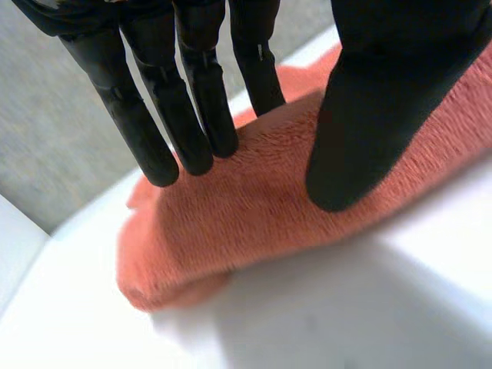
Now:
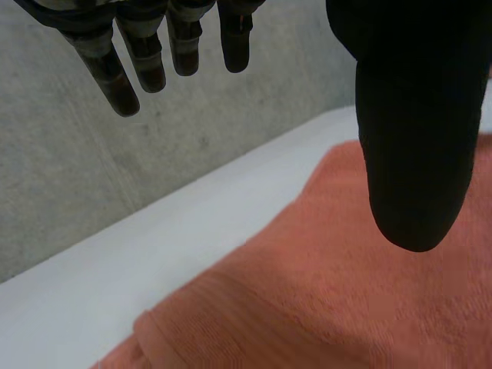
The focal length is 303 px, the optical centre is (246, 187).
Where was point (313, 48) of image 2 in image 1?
out of view
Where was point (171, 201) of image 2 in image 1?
[300, 56]
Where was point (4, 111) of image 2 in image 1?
out of view
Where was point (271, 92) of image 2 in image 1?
out of view
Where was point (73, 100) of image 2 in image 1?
out of view
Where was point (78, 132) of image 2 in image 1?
out of view
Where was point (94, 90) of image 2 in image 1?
out of view
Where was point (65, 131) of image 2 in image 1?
out of view
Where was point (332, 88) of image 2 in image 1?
out of view
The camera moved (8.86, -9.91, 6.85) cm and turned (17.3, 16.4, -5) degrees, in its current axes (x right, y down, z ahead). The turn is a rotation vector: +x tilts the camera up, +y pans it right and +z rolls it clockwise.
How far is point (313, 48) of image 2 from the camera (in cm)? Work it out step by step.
Match in image 1: out of view, so can't triangulate
Depth ≈ 89.3 cm
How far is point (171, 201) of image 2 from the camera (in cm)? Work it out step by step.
Match in image 1: (300, 56)
Lens distortion: small
Without the rotation = (300, 56) rotated by (-17.3, -16.4, 5) degrees = (218, 157)
Disparity in x = 218 − 171 = 47 px
Pixels from centre = 218 − 246 = -28 px
Depth = (focal length × move right − pixels from centre × move ahead) ÷ disparity = (303 × 8.86 − (-28) × 6.85) ÷ 47 = (2684.58 − (-191.8)) ÷ 47 = 2876.38 ÷ 47 = 61.2 cm
